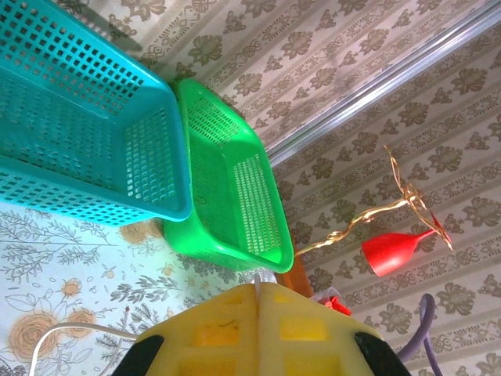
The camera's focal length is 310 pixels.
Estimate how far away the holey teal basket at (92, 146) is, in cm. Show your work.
True size ≈ 25.1 cm
Opposite edges: (95, 34), (95, 222)
Apparent size = 222 − 34 = 188 px
Depth = focal length × true size ÷ apparent size = 310 × 25.1 ÷ 188 = 41.4 cm
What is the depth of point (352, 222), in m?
0.66
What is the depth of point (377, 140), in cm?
80.8
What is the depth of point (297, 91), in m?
0.77
